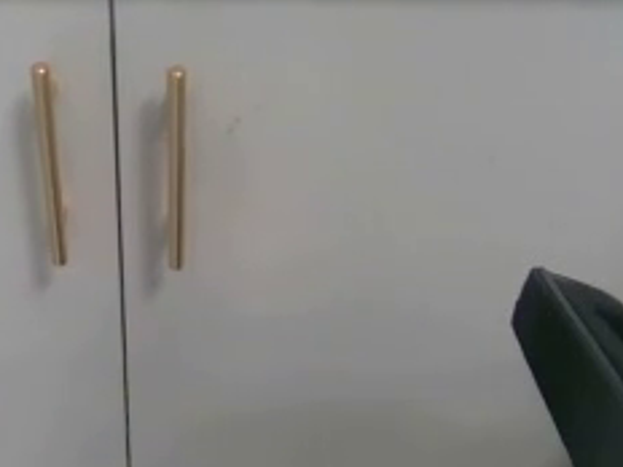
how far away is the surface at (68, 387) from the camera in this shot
0.713 metres.
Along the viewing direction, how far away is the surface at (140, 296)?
0.660 metres.
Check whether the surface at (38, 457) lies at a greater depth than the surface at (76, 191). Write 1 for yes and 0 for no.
1
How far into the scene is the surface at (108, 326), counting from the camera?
0.675 metres.
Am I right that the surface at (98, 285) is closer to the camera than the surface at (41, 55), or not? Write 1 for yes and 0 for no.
0
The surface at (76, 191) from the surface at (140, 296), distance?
0.105 metres.
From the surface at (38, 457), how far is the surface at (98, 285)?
0.220 metres.
